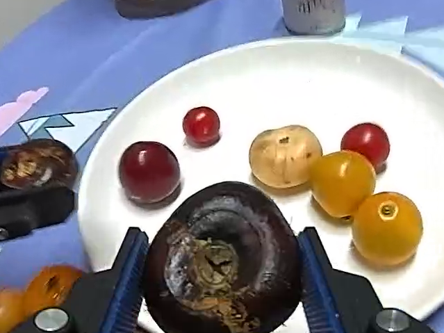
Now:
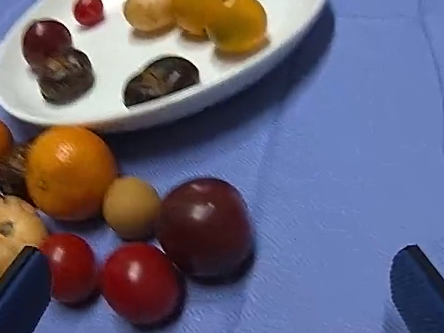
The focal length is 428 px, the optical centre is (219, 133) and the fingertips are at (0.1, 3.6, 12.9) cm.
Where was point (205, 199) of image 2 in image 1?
out of view
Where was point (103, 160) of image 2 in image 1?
out of view
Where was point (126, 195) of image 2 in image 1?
out of view
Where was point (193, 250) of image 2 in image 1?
out of view
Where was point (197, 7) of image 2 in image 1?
[345, 191]
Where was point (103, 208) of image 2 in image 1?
out of view
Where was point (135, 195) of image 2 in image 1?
out of view
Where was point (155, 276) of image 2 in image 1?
out of view
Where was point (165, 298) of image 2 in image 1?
out of view
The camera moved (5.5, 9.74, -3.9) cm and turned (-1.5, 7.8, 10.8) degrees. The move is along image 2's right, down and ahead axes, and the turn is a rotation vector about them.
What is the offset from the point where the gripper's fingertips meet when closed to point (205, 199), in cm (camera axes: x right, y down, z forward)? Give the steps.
Same point in image 1: out of view, so can't triangulate
Estimated depth ≈ 15.9 cm
Right of the camera = (x − centre x) × depth ÷ focal length = (205 − 219) × 15.9 ÷ 428 = -0.5 cm
Down from the camera = (y − centre y) × depth ÷ focal length = (199 − 133) × 15.9 ÷ 428 = 2.5 cm
From the fingertips = (right, down, depth) − fingertips = (-0.5, 2.5, 15.9) − (0.1, 3.6, 12.9) = (-0.6, -1.1, 3.0) cm
Between the fingers? no
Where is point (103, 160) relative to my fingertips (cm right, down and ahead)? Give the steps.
Same point in image 1: out of view, so can't triangulate
Estimated depth ≈ 19.6 cm
Right of the camera ≈ -5.5 cm
Down from the camera ≈ 1.3 cm
From the fingertips = (right, down, depth) − fingertips = (-5.5, 1.3, 19.6) − (0.1, 3.6, 12.9) = (-5.6, -2.3, 6.7) cm
Between the fingers? no
